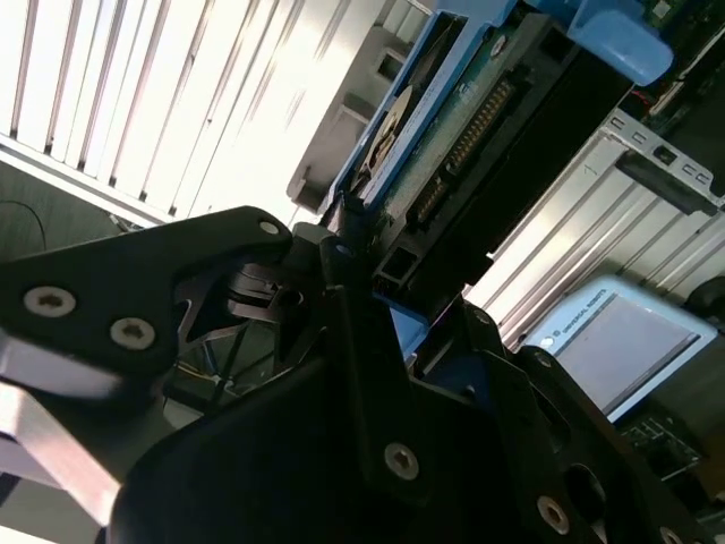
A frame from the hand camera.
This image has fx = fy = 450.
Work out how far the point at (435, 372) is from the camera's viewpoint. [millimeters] 120 mm.
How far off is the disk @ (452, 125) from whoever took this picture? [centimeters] 11.5 cm.
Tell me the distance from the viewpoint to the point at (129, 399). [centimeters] 6.5 cm.
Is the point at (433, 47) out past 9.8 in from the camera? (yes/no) No.
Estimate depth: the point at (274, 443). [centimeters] 6.6 cm.
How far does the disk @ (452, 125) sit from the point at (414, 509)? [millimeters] 89 mm.
